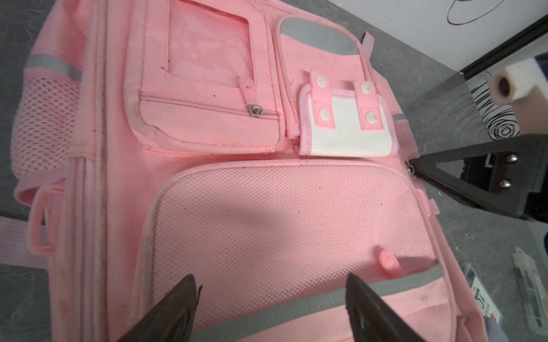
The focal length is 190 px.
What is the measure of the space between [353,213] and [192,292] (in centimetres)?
12.5

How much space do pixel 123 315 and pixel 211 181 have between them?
76mm

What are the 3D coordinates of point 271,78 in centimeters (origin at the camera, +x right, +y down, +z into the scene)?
(-0.1, -8.2, 17.5)

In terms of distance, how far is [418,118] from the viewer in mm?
411

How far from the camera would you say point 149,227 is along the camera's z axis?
0.10 meters

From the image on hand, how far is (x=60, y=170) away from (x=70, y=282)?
0.194 ft

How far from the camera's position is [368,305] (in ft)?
0.24

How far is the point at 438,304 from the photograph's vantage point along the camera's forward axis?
14.8 centimetres

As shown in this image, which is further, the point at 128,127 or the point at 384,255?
the point at 384,255

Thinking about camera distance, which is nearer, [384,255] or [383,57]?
[384,255]

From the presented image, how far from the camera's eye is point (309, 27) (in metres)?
0.21

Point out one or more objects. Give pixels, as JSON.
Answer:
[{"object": "clear plastic case", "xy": [531, 284]}]

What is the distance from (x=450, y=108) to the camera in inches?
19.45

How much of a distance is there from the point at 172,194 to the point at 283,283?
8.5 cm

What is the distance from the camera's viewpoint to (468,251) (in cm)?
33.6

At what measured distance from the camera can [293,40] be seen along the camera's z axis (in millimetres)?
202

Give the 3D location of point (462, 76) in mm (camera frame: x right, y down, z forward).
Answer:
(597, -288, 601)

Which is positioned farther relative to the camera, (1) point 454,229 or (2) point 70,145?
(1) point 454,229
